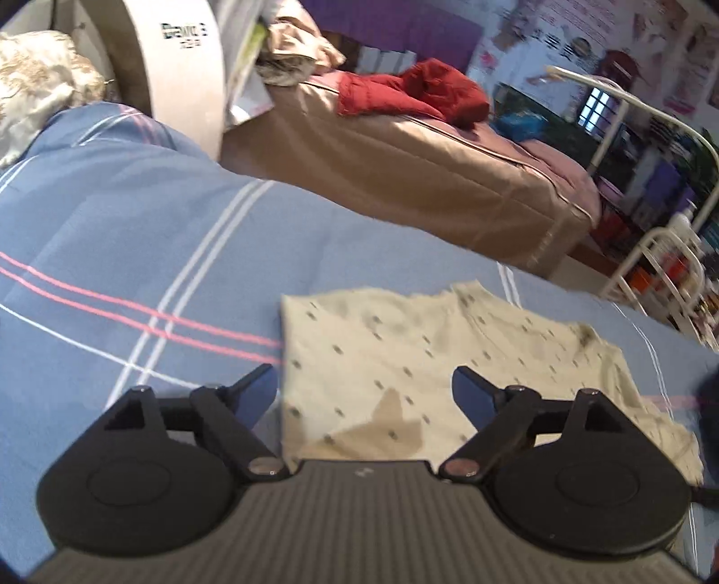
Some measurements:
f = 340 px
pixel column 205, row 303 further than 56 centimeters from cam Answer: nope
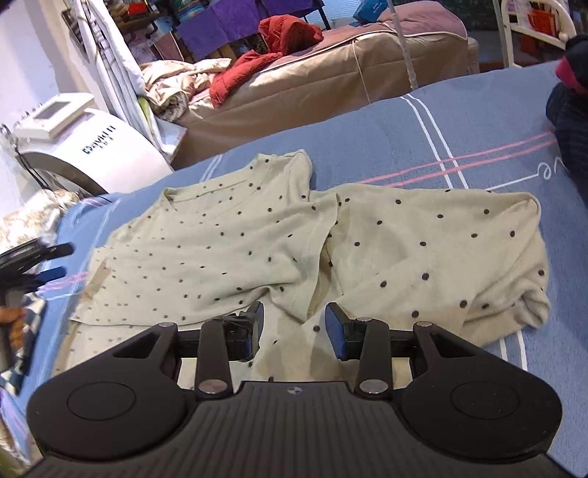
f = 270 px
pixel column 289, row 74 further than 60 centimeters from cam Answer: yep
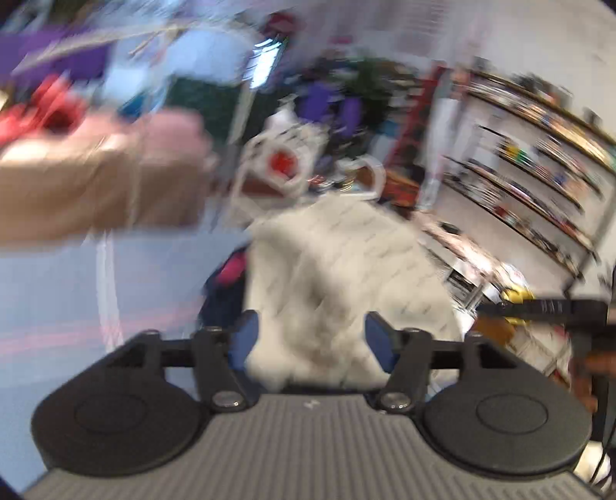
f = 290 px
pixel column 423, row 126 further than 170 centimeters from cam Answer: yep
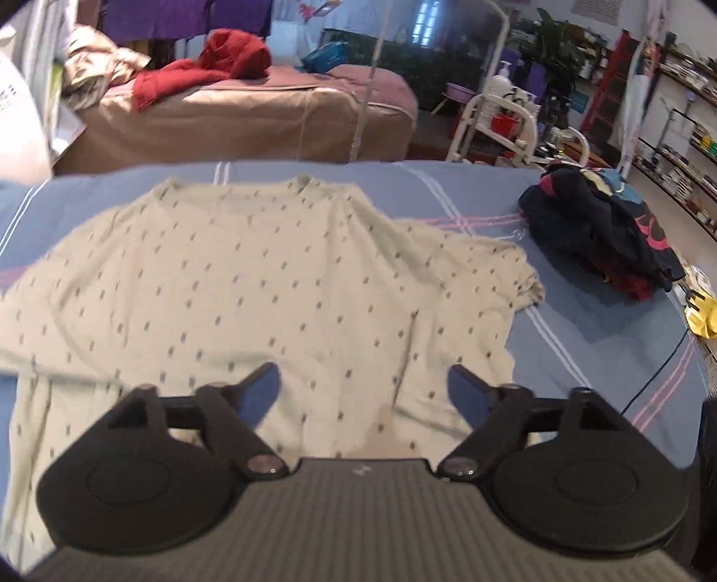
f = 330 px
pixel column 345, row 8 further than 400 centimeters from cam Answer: nope
